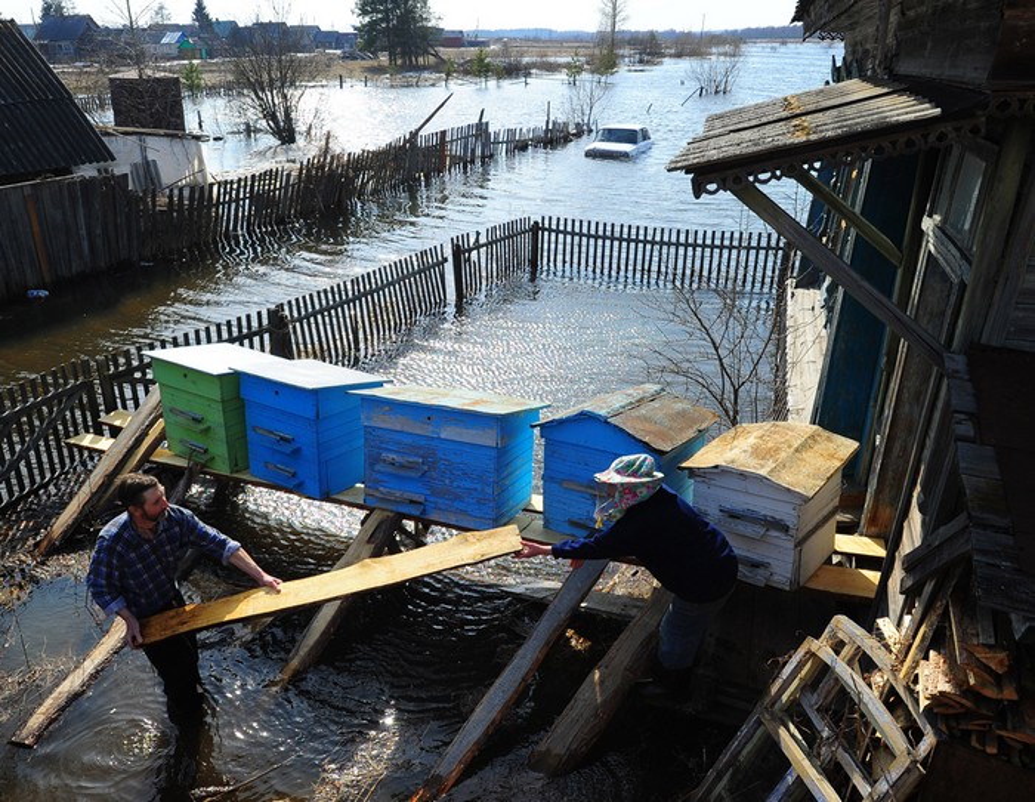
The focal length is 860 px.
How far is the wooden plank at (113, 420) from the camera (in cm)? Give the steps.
Endpoints: (100, 418), (131, 418)
Real size ≈ 31.8 cm
Apparent size = 131 - 100 = 31 px
Depth = focal length · real size / apparent size = 860 · 31.8 / 31 = 882.2 cm
